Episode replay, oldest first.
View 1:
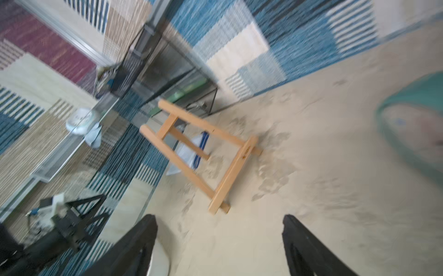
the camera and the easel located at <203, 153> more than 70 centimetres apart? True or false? false
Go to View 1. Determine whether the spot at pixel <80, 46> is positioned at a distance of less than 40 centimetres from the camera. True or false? false
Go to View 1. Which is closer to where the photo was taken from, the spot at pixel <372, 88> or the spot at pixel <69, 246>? the spot at pixel <372, 88>
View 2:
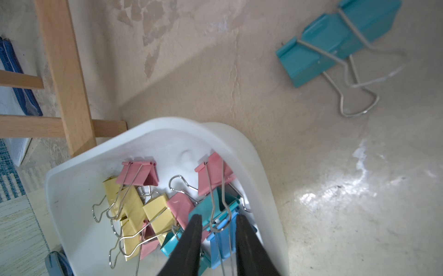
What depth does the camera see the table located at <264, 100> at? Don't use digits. twelve centimetres
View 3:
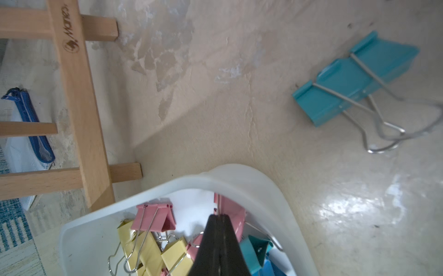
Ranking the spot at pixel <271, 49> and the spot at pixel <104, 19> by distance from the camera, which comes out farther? the spot at pixel <104, 19>
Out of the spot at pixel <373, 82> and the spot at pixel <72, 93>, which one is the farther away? the spot at pixel <72, 93>
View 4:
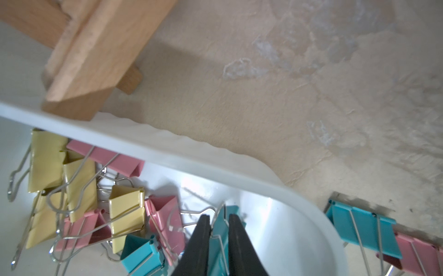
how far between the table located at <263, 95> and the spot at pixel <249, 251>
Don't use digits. nine centimetres
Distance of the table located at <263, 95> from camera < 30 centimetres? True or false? true
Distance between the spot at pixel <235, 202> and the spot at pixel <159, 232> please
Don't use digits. seven centimetres
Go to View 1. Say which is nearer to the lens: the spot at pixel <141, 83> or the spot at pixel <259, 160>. the spot at pixel <259, 160>
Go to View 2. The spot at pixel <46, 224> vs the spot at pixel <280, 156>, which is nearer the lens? the spot at pixel <280, 156>
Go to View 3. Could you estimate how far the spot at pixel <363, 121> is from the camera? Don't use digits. ten centimetres
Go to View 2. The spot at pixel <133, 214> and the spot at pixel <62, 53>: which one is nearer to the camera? the spot at pixel <62, 53>
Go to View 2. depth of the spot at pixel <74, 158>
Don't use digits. thirteen centimetres
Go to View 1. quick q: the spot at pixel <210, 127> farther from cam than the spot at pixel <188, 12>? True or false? false
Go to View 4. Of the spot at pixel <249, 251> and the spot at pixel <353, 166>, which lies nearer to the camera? the spot at pixel <249, 251>
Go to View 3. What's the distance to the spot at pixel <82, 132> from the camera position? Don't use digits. fourteen centimetres
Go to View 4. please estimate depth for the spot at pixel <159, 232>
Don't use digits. thirteen centimetres
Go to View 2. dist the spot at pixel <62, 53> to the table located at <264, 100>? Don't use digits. seventeen centimetres
